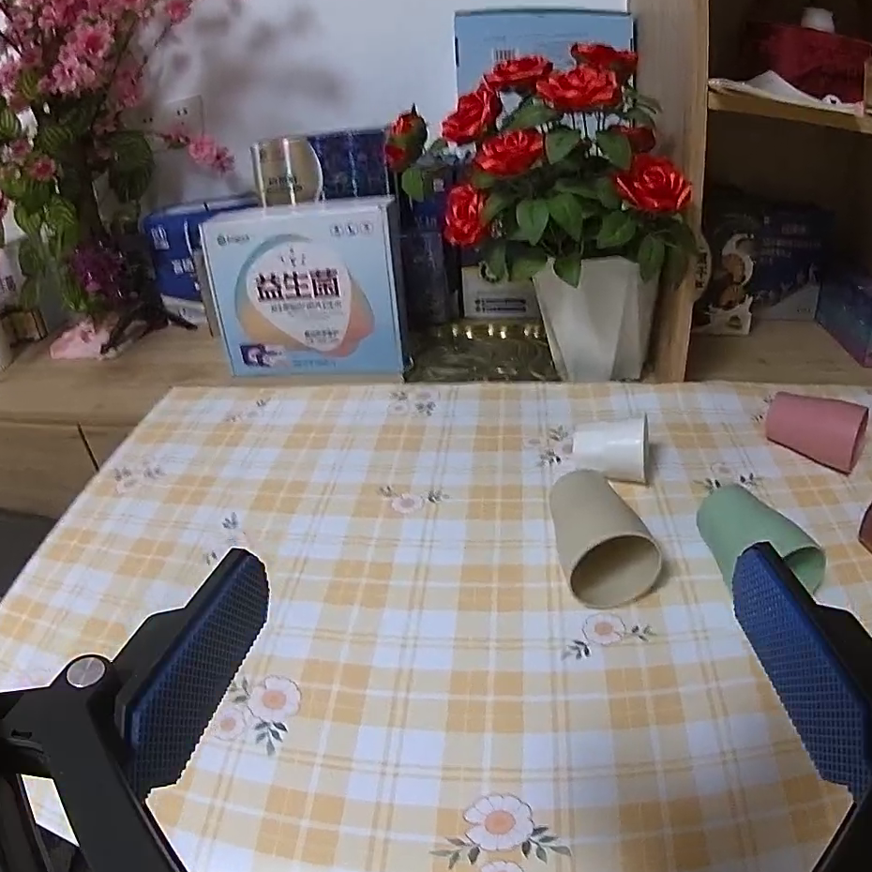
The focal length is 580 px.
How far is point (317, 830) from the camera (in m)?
0.251
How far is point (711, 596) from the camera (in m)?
0.407
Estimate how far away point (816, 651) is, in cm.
7.7
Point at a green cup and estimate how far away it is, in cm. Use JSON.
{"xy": [737, 520], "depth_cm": 40.5}
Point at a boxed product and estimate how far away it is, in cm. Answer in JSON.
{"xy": [305, 283], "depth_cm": 74.2}
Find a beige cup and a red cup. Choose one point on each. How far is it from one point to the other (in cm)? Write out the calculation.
Beige cup: pixel (618, 563), depth ≈ 43.2 cm
Red cup: pixel (826, 431), depth ≈ 51.6 cm
Difference in the image plane ≈ 25.5 cm
Depth difference = 51.6 - 43.2 = 8.4 cm
Straight-line distance = sqrt(difference in the image plane^2 + depth difference^2) = sqrt(25.5^2 + 8.4^2) = 26.8 cm
